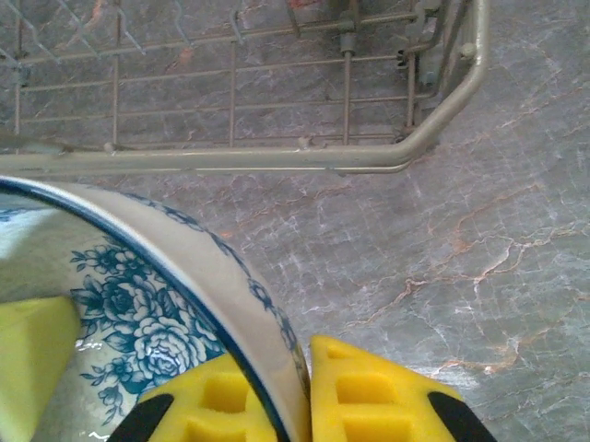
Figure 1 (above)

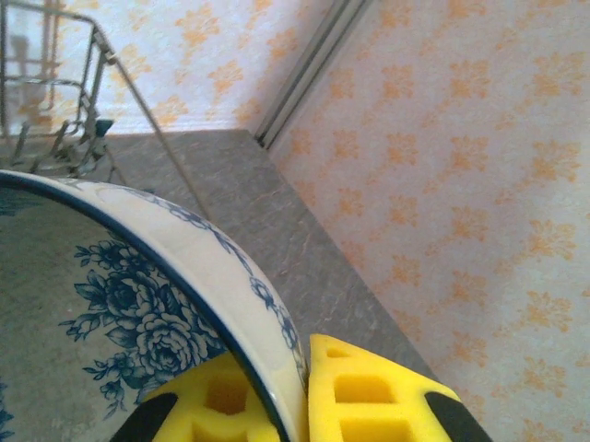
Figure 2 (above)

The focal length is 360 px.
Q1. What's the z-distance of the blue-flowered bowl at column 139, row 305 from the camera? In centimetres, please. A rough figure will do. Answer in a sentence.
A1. The blue-flowered bowl at column 139, row 305 sits about 11 centimeters away.

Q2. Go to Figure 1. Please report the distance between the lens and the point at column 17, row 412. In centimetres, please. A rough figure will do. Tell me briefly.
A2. It's about 9 centimeters away.

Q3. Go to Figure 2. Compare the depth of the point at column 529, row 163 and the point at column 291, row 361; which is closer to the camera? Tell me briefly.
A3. I'd say the point at column 291, row 361.

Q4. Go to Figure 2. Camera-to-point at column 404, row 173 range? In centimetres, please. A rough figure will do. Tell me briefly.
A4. Looks like 53 centimeters.

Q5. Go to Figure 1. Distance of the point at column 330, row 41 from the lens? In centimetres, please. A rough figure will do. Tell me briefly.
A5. 29 centimeters or so.

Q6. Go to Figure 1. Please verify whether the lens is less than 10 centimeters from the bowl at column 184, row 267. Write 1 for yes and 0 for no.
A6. 1

